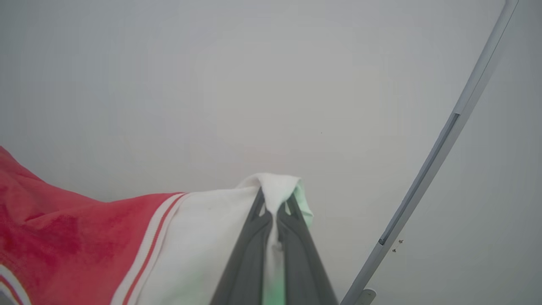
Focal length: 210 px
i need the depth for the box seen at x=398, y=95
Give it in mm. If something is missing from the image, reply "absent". absent
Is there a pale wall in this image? Yes
